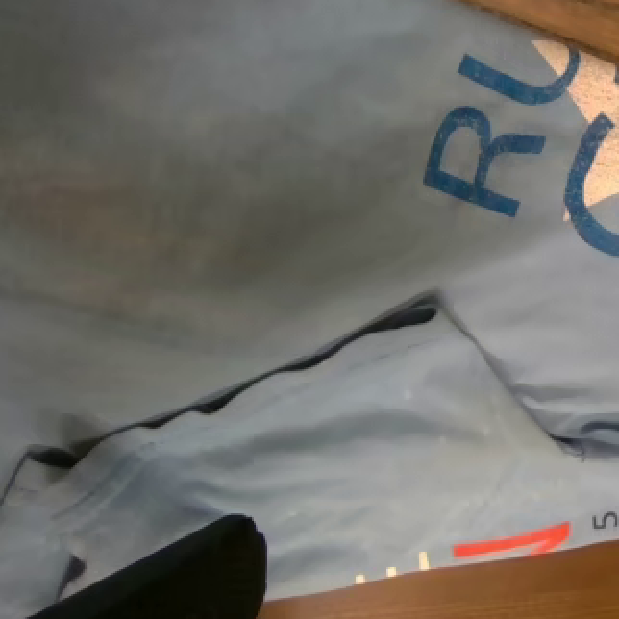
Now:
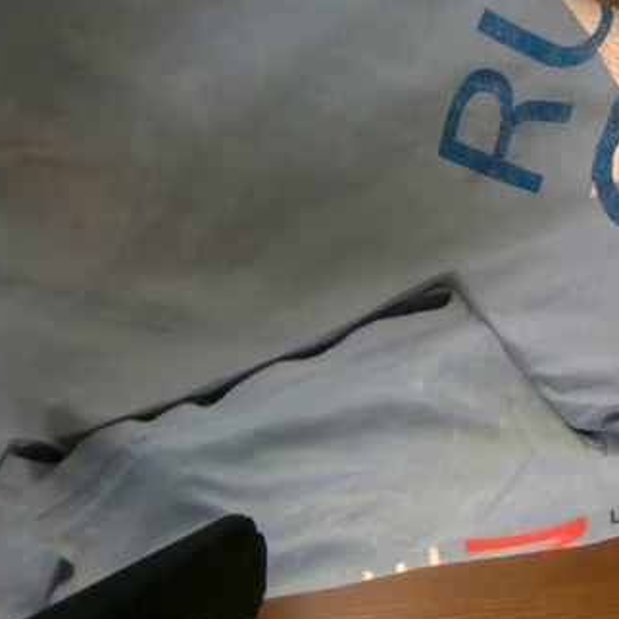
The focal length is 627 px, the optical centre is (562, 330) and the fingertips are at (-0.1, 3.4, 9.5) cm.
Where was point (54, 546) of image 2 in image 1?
[67, 544]
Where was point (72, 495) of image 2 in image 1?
[84, 496]
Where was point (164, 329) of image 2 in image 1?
[171, 342]
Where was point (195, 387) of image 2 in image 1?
[198, 396]
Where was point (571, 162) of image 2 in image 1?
[545, 189]
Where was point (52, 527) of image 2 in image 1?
[66, 526]
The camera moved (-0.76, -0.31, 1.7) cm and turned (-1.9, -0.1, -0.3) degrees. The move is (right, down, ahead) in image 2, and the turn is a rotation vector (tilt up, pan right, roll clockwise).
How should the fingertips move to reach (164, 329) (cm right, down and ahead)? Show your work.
In image 1: (171, 342)
Lens distortion: small
With the camera's turn undone = (171, 342) rotated by (1.9, 0.1, 0.3) degrees = (173, 319)
Parallax in y = 319 - 329 = -10 px
Pixels from centre = 319 - 330 = -11 px
Depth = (focal length · move down - pixels from centre · move ahead) / parallax = (627 · (-0.31) - (-11) · 1.7) / (-10) = (-194.37 - (-18.7)) / (-10) = -175.67 / (-10) = 17.6 cm
Right of the camera ≈ -11.4 cm
Down from the camera ≈ 0.0 cm
From the fingertips = (right, down, depth) - fingertips = (-11.4, 0.0, 17.6) - (-0.1, 3.4, 9.5) = (-11.3, -3.4, 8.1) cm
Between the fingers? no
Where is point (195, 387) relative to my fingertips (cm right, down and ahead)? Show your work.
In image 1: (198, 396)
Lens distortion: small
With the camera's turn undone = (198, 396) rotated by (1.9, 0.1, 0.3) degrees = (200, 373)
Parallax in y = 373 - 387 = -14 px
Pixels from centre = 373 - 330 = 43 px
Depth = (focal length · move down - pixels from centre · move ahead) / parallax = (627 · (-0.31) - 43 · 1.7) / (-14) = (-194.37 - 73.1) / (-14) = -267.47 / (-14) = 19.1 cm
Right of the camera = (x - centre x) · depth / focal length = (195 - 562) · 19.1 / 627 = -11.2 cm
Down from the camera = (y - centre y) · depth / focal length = (387 - 330) · 19.1 / 627 = 1.7 cm
From the fingertips = (right, down, depth) - fingertips = (-11.2, 1.7, 19.1) - (-0.1, 3.4, 9.5) = (-11.1, -1.7, 9.6) cm
Between the fingers? no
